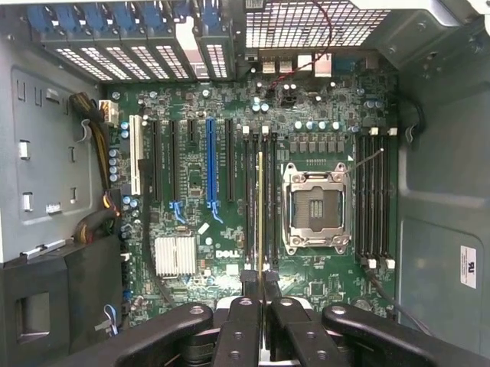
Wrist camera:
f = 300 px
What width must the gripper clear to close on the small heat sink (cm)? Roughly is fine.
Somewhere near 5 cm.
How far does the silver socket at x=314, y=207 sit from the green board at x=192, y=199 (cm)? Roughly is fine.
I get 14 cm.
